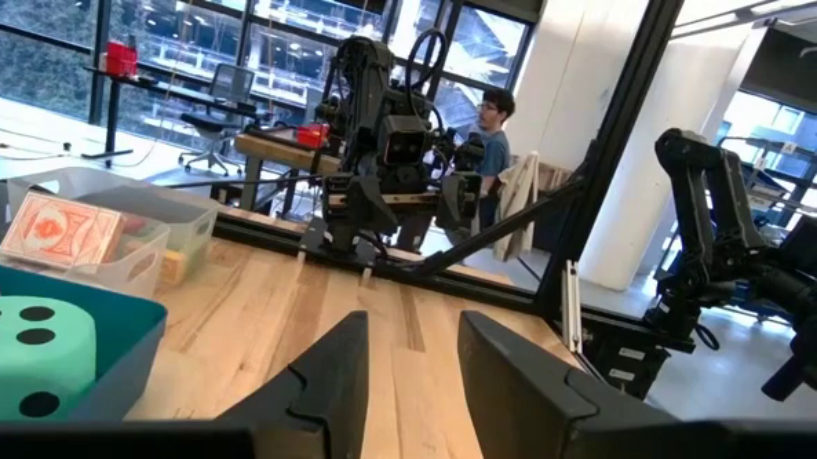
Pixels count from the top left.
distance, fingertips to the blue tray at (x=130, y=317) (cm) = 30.7
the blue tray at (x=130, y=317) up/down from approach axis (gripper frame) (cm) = down by 10.8
